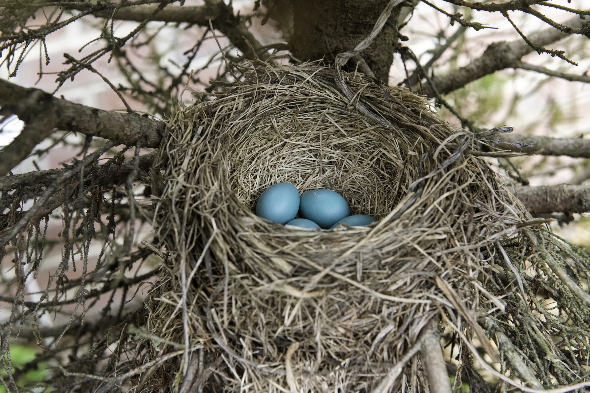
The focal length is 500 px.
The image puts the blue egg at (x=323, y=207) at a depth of 26 cm.
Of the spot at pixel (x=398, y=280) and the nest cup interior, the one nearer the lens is the spot at pixel (x=398, y=280).
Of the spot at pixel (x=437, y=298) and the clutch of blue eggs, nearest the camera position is the spot at pixel (x=437, y=298).
